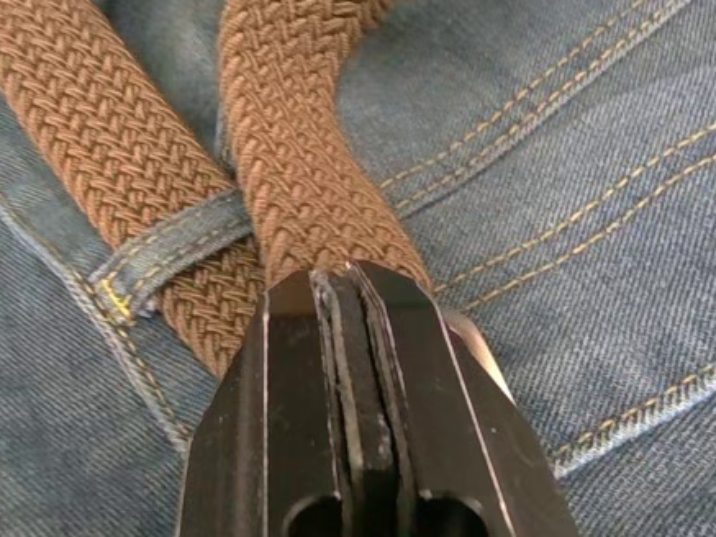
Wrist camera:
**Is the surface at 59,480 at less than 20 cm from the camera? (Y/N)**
Y

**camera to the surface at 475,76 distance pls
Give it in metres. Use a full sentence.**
Measured from the camera, the surface at 475,76 is 0.165 m away.

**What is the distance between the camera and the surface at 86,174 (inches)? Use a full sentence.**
The camera sees the surface at 86,174 at a depth of 5.6 in.

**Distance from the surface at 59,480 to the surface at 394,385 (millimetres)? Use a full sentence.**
The actual distance between the surface at 394,385 and the surface at 59,480 is close to 99 mm.

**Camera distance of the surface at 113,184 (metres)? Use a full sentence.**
The surface at 113,184 sits 0.140 m from the camera.

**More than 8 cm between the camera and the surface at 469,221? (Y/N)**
Y

